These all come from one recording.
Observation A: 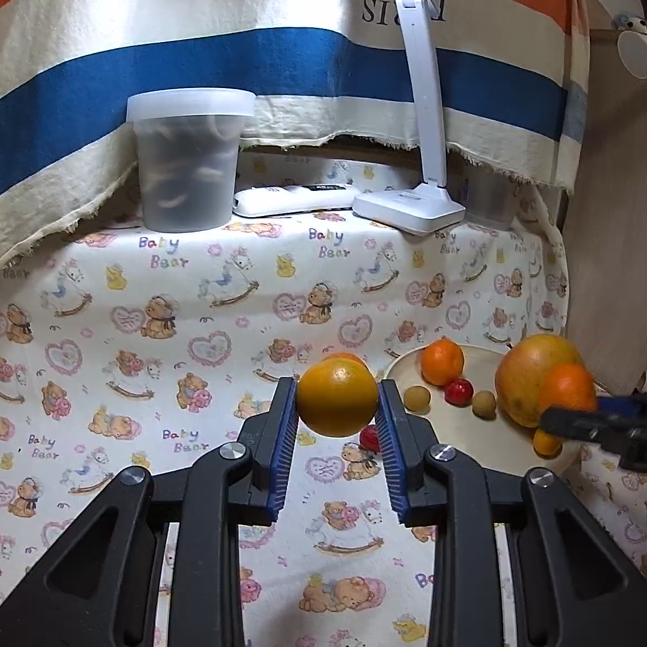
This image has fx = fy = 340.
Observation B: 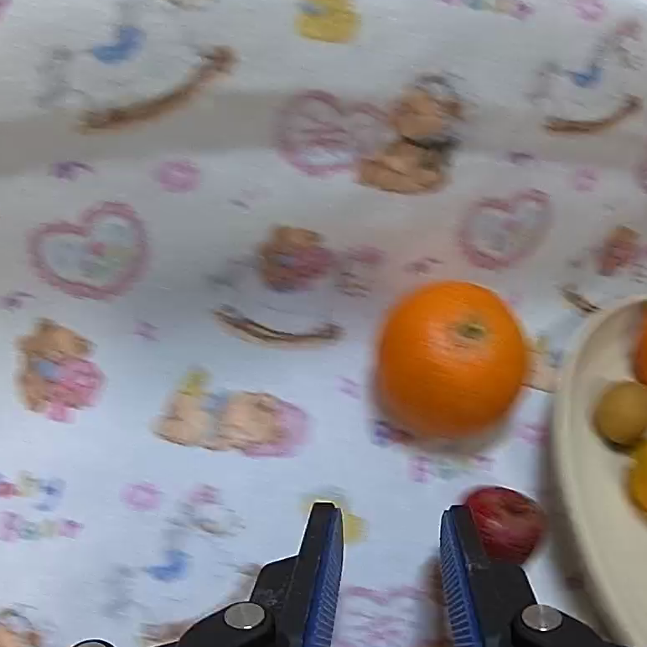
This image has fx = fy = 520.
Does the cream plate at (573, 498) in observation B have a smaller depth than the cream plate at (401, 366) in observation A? Yes
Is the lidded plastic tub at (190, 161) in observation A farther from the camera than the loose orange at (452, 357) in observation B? Yes
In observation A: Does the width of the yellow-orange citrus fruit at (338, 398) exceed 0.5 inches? Yes
